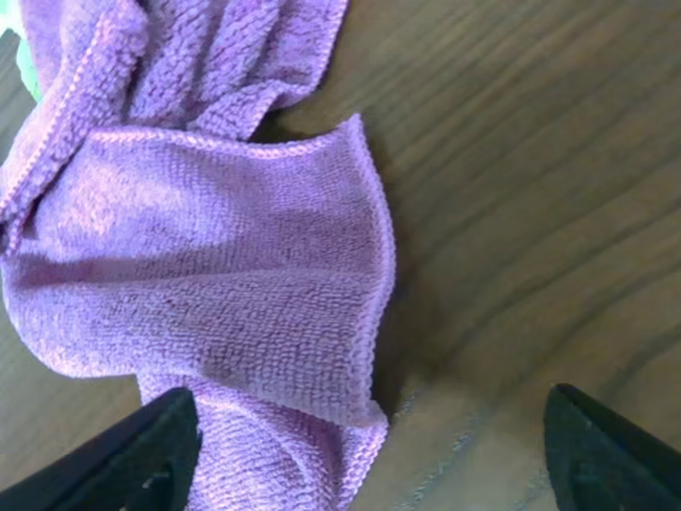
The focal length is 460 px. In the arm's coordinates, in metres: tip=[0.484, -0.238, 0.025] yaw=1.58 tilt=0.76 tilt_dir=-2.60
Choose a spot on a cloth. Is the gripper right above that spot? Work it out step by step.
Cloth: at (187, 243)
Where the gripper would land: (381, 416)
Error right in the image ~ -0.064 m
Error up in the image ~ 0.046 m
Image right, in the arm's axes = (cos(yaw), sin(yaw)) = (cos(1.58), sin(1.58)) = (-0.009, 1.000)
Image up, in the arm's axes = (-sin(yaw), cos(yaw)) = (-1.000, -0.009)
Move = error right * image right + error up * image up = -0.064 * (-0.009, 1.000) + 0.046 * (-1.000, -0.009) = (-0.045, -0.064) m
New position = tip + move = (0.484, -0.238) + (-0.045, -0.064) = (0.439, -0.302) m
Distance to move = sqrt((-0.045)**2 + (-0.064)**2) = 0.078 m
Lined up (within 0.02 m)? 0.078 >= 0.02, so no
